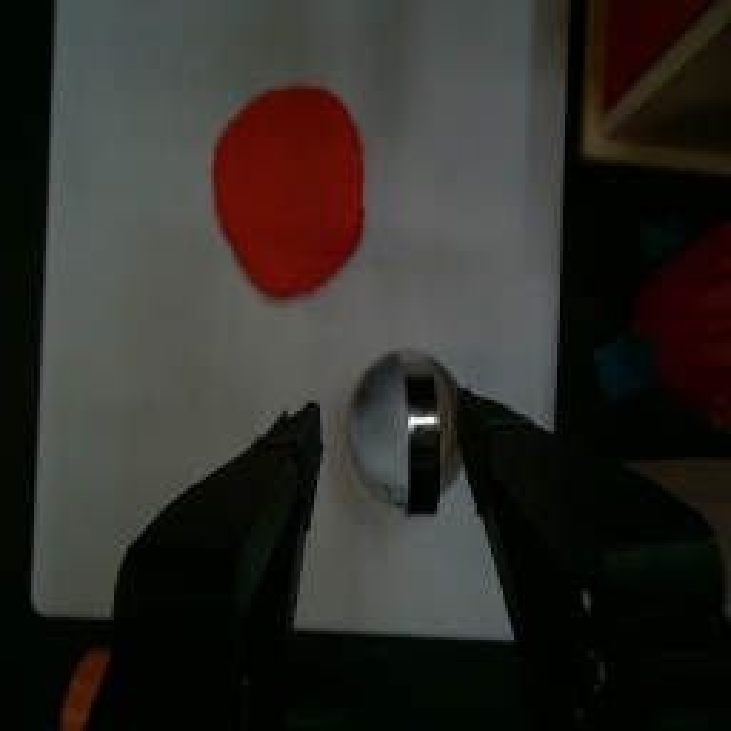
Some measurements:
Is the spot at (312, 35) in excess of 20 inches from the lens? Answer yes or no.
No
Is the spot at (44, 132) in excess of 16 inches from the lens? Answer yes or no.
No
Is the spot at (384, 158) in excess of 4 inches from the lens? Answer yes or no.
Yes
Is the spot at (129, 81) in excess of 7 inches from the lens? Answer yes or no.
Yes
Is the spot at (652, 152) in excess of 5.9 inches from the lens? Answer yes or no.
Yes
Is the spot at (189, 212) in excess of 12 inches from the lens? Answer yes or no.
No
